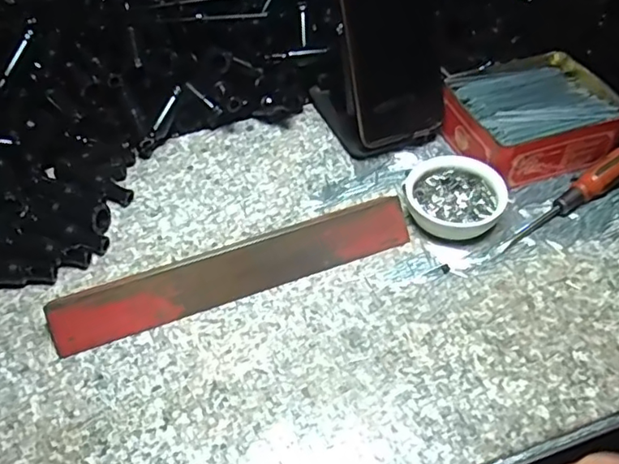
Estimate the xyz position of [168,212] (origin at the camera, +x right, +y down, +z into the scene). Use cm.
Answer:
(-11.5, -1.6, 47.0)

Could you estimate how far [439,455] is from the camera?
1.114 ft

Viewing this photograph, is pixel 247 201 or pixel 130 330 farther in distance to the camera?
pixel 247 201

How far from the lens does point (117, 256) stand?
0.438 meters

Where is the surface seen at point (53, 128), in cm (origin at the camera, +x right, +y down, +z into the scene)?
(-22.0, -8.9, 49.1)

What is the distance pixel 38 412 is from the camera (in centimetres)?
35.5

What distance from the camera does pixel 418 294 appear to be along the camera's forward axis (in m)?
0.415

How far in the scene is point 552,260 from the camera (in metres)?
0.435

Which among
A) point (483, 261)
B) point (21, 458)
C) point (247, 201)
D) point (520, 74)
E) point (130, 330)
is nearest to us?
point (21, 458)

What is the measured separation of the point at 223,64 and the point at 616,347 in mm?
385

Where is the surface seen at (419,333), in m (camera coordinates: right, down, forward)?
(0.073, 0.068, 0.394)

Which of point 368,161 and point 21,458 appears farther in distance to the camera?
point 368,161

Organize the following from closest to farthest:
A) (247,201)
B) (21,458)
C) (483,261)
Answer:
(21,458) < (483,261) < (247,201)

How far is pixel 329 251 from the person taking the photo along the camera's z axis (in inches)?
17.00

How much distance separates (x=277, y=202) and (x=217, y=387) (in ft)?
0.551

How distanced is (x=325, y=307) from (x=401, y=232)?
0.085m

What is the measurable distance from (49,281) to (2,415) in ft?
0.334

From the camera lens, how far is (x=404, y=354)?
383 mm

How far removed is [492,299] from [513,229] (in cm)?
6.7

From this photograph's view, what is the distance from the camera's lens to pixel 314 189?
487mm

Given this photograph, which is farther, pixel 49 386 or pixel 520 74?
pixel 520 74

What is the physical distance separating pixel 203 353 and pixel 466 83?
1.045ft

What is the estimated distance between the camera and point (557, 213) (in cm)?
45.7
